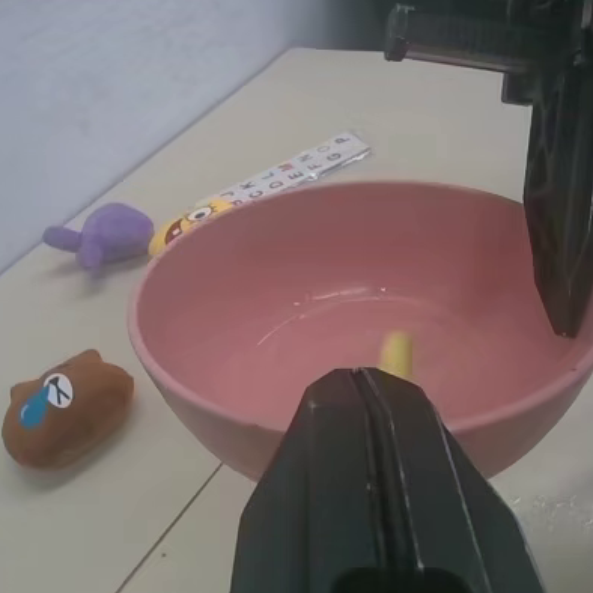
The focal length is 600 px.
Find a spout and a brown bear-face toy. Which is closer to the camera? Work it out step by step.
Spout: pixel (395, 352), depth ≈ 18.6 cm
Brown bear-face toy: pixel (65, 414), depth ≈ 39.1 cm
Compare the depths: 18.6 < 39.1
Closer: spout
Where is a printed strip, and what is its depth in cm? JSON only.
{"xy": [286, 172], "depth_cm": 64.4}
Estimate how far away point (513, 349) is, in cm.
16.8
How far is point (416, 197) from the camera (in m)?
0.20
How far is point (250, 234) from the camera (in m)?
0.20
